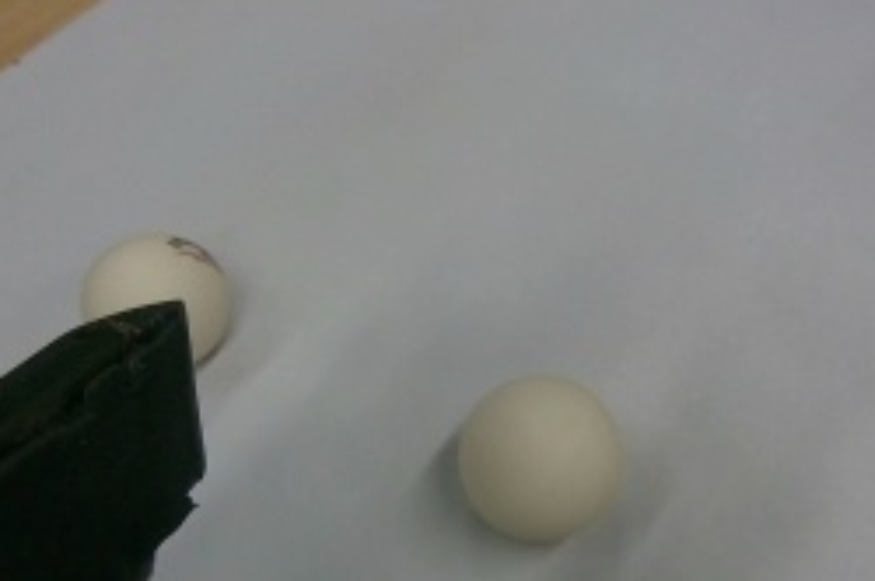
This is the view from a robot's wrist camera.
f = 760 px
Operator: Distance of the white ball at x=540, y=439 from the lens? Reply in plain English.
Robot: By my estimate, the white ball at x=540, y=439 is 16.9 centimeters from the camera.
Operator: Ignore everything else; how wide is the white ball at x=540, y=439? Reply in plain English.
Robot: The true width of the white ball at x=540, y=439 is 3.7 centimeters.
